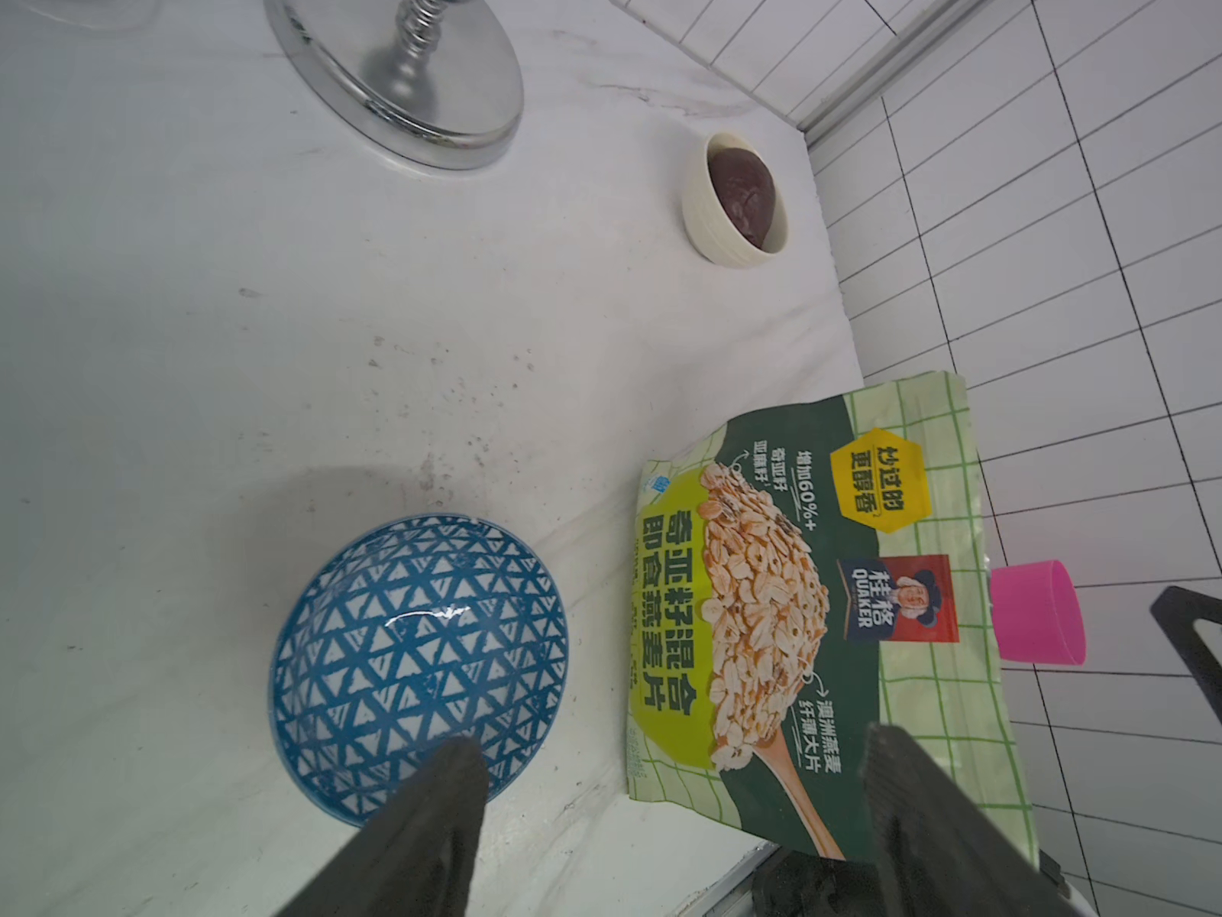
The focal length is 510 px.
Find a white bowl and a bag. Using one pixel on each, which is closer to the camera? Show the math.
White bowl: at (713, 234), depth ≈ 43.9 cm
Bag: at (809, 613), depth ≈ 25.6 cm
Comparison: 25.6 < 43.9
Closer: bag
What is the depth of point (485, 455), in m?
0.308
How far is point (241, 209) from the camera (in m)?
0.255
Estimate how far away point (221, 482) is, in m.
0.226
